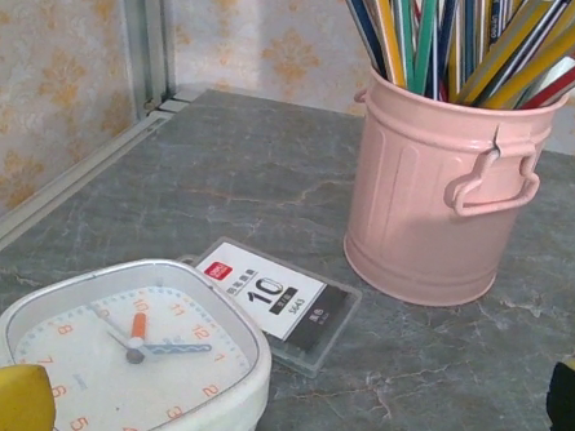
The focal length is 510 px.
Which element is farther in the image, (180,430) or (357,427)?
(357,427)

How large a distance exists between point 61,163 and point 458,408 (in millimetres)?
376

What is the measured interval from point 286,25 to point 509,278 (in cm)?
31.7

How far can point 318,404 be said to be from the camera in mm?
221

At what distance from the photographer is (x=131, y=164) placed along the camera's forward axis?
38.1 cm

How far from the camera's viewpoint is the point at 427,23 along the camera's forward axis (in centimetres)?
23.1

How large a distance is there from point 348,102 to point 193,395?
1.256ft

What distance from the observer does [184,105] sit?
1.714ft

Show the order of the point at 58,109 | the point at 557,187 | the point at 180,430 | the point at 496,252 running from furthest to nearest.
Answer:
the point at 58,109 > the point at 557,187 > the point at 496,252 > the point at 180,430

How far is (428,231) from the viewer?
24.9cm

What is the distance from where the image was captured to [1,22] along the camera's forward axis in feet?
1.145

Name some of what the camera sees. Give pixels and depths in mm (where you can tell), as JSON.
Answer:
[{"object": "pink pencil cup", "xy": [443, 203], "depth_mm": 238}, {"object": "flat clear packet", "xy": [275, 302]}, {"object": "white clock", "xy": [128, 376], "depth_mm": 185}]

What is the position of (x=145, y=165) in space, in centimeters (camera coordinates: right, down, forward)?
(-10.7, -3.8, 38.2)

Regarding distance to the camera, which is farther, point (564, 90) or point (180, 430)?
point (564, 90)

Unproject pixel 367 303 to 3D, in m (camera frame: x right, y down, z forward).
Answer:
(0.043, 0.047, 0.274)

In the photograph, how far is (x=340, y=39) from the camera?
475 millimetres

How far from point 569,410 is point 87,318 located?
17.7 centimetres

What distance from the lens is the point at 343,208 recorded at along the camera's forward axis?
1.146 feet
